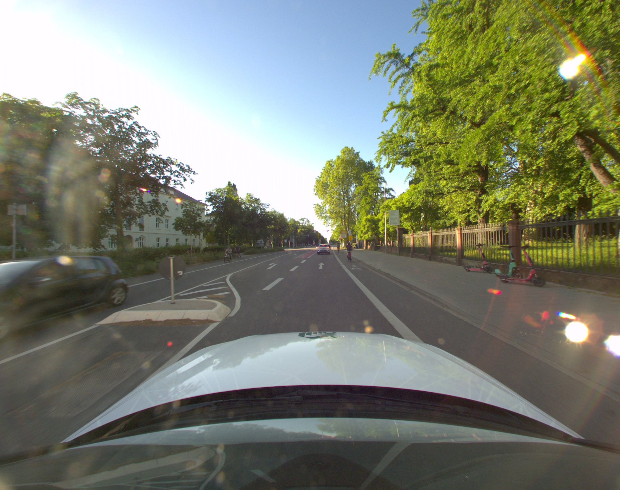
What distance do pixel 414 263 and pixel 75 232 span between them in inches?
970

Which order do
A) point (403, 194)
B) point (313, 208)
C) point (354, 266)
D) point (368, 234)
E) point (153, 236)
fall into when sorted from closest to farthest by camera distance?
point (354, 266) → point (403, 194) → point (368, 234) → point (153, 236) → point (313, 208)

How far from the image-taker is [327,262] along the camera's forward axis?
19491 mm

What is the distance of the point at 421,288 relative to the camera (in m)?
7.54

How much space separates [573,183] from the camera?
1238 cm

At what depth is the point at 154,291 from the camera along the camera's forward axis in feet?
27.0

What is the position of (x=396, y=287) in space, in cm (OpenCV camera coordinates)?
(297, 155, 834)

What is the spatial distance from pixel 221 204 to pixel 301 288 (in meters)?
24.0

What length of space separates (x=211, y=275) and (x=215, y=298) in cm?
644

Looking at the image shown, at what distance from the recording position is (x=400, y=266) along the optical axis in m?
14.0

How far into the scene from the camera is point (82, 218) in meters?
18.2

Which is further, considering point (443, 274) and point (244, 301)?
point (443, 274)

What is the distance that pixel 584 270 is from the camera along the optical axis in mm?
6313

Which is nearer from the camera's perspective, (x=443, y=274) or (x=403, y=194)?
(x=443, y=274)

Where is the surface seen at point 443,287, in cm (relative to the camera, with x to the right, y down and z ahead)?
(415, 139, 744)

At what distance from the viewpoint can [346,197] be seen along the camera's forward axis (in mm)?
63448

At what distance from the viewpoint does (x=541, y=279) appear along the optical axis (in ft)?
21.9

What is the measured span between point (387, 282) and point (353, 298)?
3.40 meters

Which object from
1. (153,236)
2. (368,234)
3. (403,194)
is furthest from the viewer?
(153,236)

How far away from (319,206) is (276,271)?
5768 cm

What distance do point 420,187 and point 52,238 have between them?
26.5 meters

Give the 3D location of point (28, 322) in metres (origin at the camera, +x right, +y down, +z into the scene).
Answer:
(-5.30, 1.43, 4.30)

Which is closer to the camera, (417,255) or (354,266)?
(354,266)
